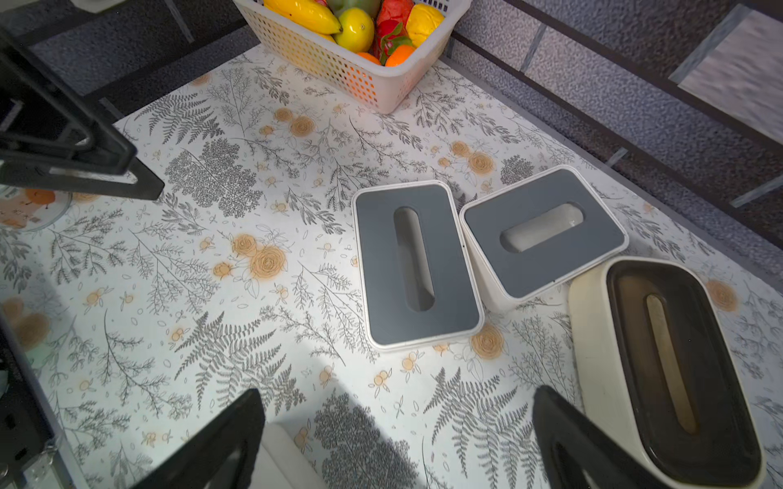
Q: How far in front of the end effector tip, along its axis, is the grey lid at (526,270)?
A: 0.205 m.
Q: Tell me which way, left or right, the TCP should go for the grey lid at (526,270).
A: Right.
